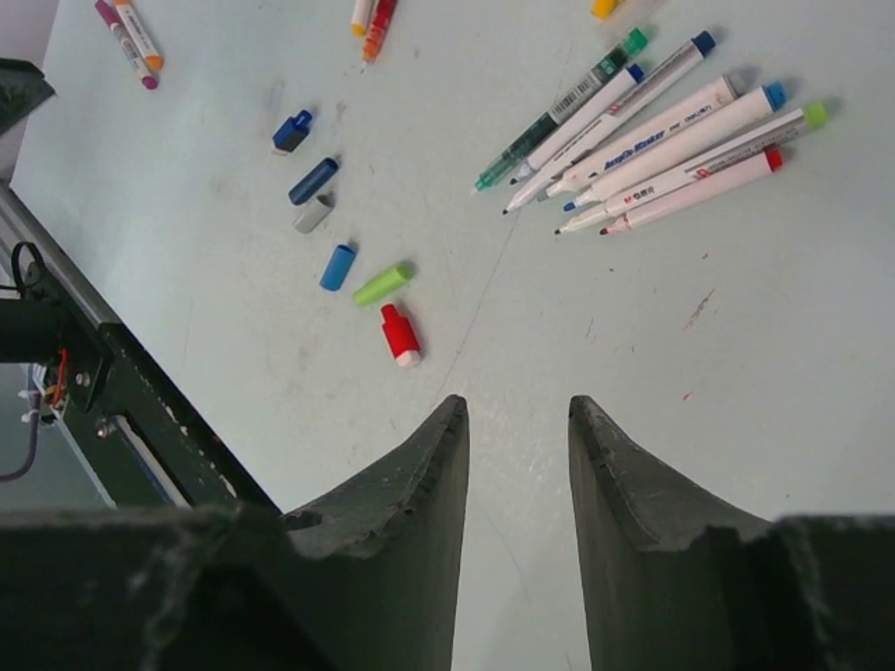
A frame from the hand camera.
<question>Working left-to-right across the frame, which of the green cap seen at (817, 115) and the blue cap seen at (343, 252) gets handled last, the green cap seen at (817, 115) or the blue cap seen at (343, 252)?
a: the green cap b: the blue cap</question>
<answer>a</answer>
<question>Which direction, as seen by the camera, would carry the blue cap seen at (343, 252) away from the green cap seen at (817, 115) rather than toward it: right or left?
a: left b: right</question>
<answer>a</answer>
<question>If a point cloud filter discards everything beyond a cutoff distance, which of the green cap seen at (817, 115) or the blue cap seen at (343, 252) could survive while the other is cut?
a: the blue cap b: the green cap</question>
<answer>b</answer>
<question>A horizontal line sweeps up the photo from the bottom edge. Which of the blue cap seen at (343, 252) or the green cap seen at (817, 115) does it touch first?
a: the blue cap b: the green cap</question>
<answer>a</answer>
